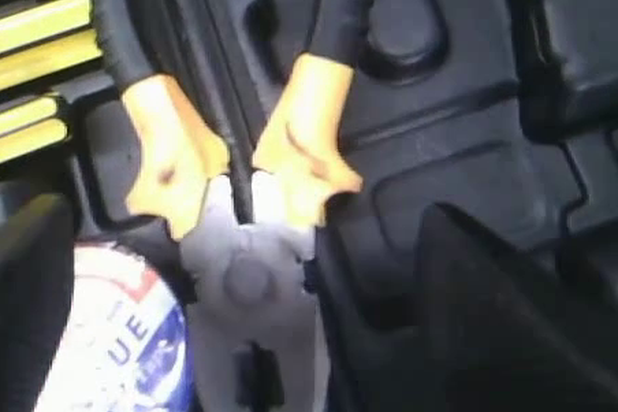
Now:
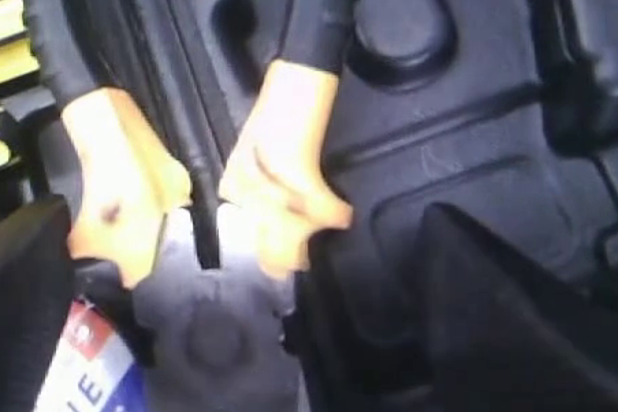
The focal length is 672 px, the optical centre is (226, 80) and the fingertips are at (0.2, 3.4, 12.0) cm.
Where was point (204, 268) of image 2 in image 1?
[240, 223]
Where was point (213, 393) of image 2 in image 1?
[245, 324]
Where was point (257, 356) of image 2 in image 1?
[282, 294]
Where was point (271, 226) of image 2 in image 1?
[296, 190]
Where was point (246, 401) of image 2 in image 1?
[273, 331]
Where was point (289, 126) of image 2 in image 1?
[314, 107]
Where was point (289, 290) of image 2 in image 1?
[310, 241]
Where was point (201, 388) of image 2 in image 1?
[235, 320]
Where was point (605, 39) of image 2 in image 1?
[572, 45]
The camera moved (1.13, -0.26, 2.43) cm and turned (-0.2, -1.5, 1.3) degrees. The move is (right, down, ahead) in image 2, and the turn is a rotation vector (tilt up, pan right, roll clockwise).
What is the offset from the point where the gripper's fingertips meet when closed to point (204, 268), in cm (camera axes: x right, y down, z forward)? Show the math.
Same point in image 1: (240, 223)
Lens distortion: small
Without the rotation = (240, 223) rotated by (0.2, 1.5, -1.3) degrees = (261, 220)
Disparity in x = 261 − 204 = 57 px
Pixels from centre = 261 − 226 = 35 px
Depth = (focal length × move right − pixels from centre × move ahead) ÷ disparity = (672 × 1.13 − 35 × 2.43) ÷ 57 = (759.36 − 85.05) ÷ 57 = 674.31 ÷ 57 = 11.8 cm
Right of the camera = (x − centre x) × depth ÷ focal length = (204 − 226) × 11.8 ÷ 672 = -0.4 cm
Down from the camera = (y − centre y) × depth ÷ focal length = (268 − 80) × 11.8 ÷ 672 = 3.3 cm
Offset = (right, down, depth) − fingertips = (-0.4, 3.3, 11.8) − (0.2, 3.4, 12.0) = (-0.6, -0.1, -0.2) cm
Is that point where the fingertips would close? yes
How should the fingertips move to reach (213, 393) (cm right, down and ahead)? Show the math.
Same point in image 1: (245, 324)
Lens distortion: small
Without the rotation = (245, 324) rotated by (0.2, 1.5, -1.3) degrees = (268, 321)
Disparity in y = 321 − 393 = -72 px
Pixels from centre = 321 − 80 = 241 px
Depth = (focal length × move down − pixels from centre × move ahead) ÷ disparity = (672 × (-0.26) − 241 × 2.43) ÷ (-72) = (-174.72 − 585.63) ÷ (-72) = -760.35 ÷ (-72) = 10.6 cm
Right of the camera = (x − centre x) × depth ÷ focal length = (213 − 226) × 10.6 ÷ 672 = -0.2 cm
Down from the camera = (y − centre y) × depth ÷ focal length = (393 − 80) × 10.6 ÷ 672 = 4.9 cm
Offset = (right, down, depth) − fingertips = (-0.2, 4.9, 10.6) − (0.2, 3.4, 12.0) = (-0.4, 1.5, -1.4) cm
Is that point where the fingertips would close? yes
